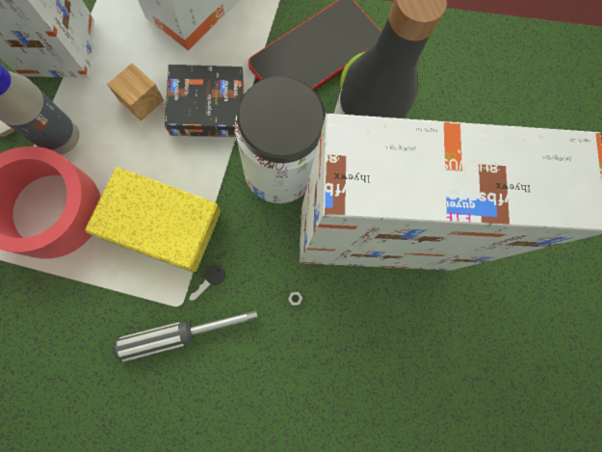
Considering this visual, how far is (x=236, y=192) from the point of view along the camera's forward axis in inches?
17.73

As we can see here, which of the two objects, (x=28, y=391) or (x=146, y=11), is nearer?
(x=28, y=391)

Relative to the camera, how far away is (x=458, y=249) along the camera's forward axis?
0.312m

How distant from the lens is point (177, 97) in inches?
17.26

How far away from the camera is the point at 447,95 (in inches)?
19.31

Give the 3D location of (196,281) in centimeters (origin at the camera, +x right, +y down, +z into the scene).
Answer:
(-10.8, 5.8, 42.8)

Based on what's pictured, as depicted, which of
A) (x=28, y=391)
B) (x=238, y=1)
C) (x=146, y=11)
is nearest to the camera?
(x=28, y=391)

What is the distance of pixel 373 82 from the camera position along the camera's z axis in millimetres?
303

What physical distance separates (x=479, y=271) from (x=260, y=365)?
0.829ft

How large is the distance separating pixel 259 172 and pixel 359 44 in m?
0.232

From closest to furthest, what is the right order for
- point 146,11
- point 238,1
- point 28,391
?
point 28,391, point 146,11, point 238,1

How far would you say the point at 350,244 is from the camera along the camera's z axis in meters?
0.310

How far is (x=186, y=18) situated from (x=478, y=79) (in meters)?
0.341

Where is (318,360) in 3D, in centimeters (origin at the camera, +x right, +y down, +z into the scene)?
(1.7, 13.6, 42.0)

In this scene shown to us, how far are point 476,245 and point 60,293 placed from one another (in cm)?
39.0

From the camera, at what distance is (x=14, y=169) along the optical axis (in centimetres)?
40.3

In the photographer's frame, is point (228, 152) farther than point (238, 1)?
No

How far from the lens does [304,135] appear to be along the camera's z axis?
0.327 m

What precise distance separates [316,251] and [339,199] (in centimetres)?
12.9

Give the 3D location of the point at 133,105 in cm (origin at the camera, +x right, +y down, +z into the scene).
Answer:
(-17.2, -12.4, 42.8)

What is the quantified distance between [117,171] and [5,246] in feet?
0.385

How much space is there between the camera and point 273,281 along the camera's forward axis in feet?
1.421
